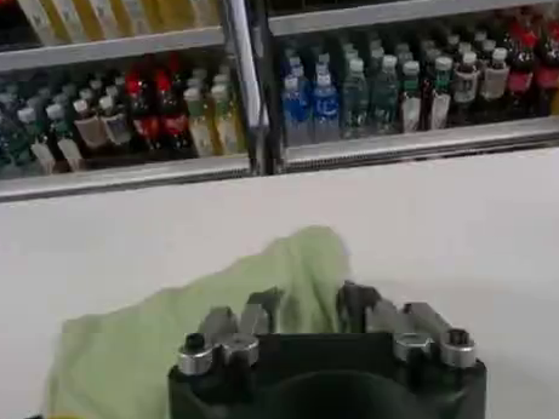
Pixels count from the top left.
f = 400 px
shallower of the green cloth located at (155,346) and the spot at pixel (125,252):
the green cloth located at (155,346)
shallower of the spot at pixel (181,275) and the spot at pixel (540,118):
the spot at pixel (181,275)
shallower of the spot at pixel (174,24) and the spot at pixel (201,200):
the spot at pixel (201,200)
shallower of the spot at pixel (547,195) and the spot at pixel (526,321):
the spot at pixel (526,321)
